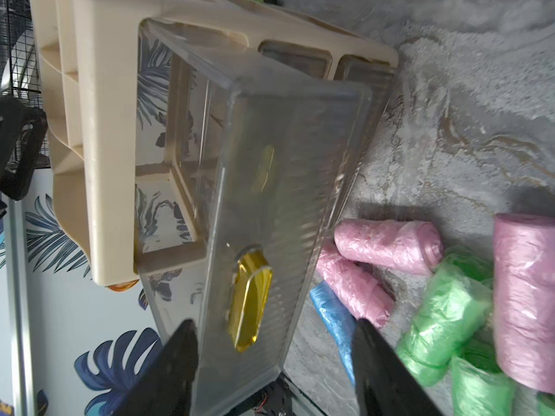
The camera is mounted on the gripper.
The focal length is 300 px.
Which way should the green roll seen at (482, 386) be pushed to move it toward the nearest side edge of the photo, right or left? right
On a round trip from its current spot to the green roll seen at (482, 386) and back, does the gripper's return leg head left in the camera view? yes
